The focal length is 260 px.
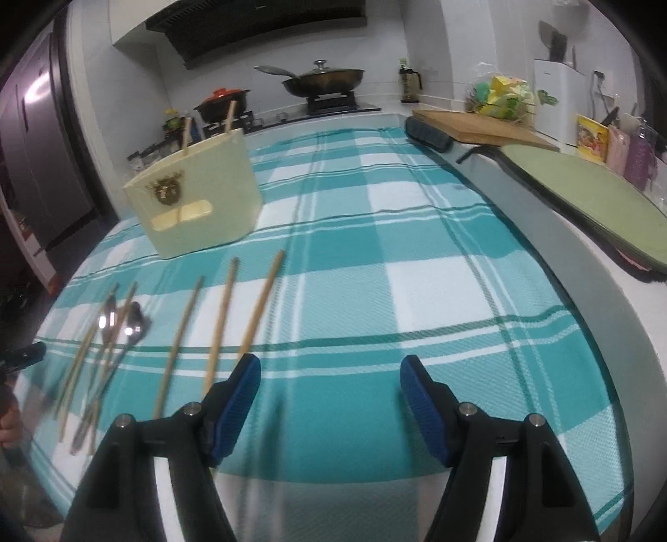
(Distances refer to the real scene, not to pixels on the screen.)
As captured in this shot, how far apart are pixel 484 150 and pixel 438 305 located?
23.2 centimetres

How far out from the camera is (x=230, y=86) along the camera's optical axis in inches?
35.96

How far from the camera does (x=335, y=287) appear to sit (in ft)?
0.707

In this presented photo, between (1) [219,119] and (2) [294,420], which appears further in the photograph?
(1) [219,119]

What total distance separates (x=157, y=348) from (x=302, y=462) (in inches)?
6.72

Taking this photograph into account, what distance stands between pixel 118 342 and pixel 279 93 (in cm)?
127.7

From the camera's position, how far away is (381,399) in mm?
141

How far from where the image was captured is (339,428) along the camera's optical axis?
132 millimetres

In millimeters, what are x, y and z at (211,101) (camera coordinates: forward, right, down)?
(712, -450, -722)

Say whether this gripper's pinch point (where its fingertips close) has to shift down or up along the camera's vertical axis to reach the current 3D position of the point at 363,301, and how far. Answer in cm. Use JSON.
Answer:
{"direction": "up", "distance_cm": 2.6}

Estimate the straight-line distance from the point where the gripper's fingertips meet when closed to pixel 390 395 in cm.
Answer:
4.7

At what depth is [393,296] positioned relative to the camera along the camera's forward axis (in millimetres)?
197

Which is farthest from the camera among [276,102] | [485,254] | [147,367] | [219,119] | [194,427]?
[276,102]

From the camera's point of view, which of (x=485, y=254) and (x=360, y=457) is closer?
(x=360, y=457)

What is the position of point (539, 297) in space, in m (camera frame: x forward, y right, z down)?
(0.163, 0.178, 0.008)

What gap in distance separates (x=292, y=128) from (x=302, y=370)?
711 millimetres

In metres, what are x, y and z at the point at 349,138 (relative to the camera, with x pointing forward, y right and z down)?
(0.600, 0.054, -0.402)

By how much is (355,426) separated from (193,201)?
0.280 metres

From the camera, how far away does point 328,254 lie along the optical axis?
0.250 metres

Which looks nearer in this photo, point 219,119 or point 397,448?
point 397,448

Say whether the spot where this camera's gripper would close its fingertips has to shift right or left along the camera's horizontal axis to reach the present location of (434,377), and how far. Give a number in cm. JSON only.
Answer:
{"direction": "right", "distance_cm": 6.4}

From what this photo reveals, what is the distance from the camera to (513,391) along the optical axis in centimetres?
12.1

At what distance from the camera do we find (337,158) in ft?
1.559

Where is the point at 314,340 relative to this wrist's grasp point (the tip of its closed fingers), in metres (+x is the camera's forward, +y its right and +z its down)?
(0.052, -0.011, 0.001)

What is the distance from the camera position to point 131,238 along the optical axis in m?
0.413

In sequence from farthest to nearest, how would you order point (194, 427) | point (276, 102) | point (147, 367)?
point (276, 102) → point (147, 367) → point (194, 427)

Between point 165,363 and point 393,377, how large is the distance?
0.185 m
